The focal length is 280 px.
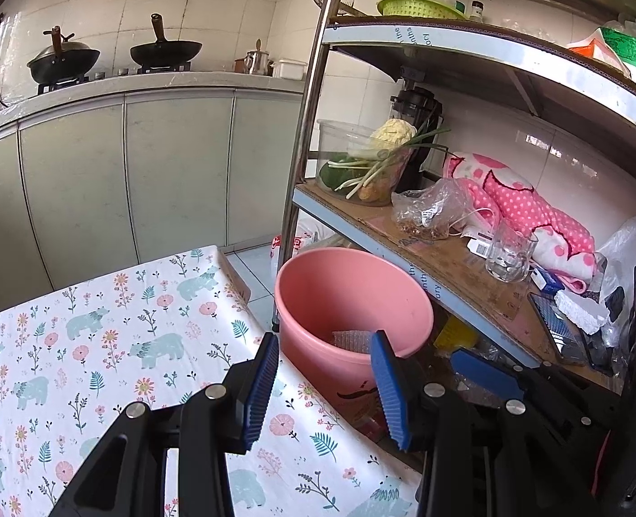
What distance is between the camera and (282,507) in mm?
147

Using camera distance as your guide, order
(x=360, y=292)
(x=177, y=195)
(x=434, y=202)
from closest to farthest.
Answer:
(x=434, y=202) < (x=360, y=292) < (x=177, y=195)

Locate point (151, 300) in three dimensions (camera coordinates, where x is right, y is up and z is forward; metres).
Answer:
(-0.212, -0.051, 0.306)

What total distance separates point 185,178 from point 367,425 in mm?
939

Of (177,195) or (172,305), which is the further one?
(177,195)

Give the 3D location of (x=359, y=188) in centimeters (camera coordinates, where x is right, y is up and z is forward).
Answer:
(8.5, 14.6, 56.2)

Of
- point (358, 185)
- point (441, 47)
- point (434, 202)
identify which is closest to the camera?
point (441, 47)

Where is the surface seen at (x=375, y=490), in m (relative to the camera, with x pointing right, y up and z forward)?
(0.045, -0.186, 0.164)

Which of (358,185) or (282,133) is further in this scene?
(282,133)

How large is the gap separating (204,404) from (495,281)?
47.6 cm

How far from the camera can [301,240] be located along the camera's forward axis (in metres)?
1.005

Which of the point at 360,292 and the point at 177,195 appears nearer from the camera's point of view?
the point at 360,292

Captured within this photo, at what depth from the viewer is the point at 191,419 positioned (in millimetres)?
61

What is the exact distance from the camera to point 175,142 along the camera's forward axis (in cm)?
79.8

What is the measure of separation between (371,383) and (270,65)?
4.370 feet

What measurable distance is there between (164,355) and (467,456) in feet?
0.945

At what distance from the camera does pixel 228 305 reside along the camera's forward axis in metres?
0.319

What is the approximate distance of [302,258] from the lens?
42.2cm

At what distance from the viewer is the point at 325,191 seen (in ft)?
1.979

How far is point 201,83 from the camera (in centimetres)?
73.1

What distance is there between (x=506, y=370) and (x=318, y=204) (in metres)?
0.513

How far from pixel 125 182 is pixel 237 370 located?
95.0cm

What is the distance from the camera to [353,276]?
1.557 feet
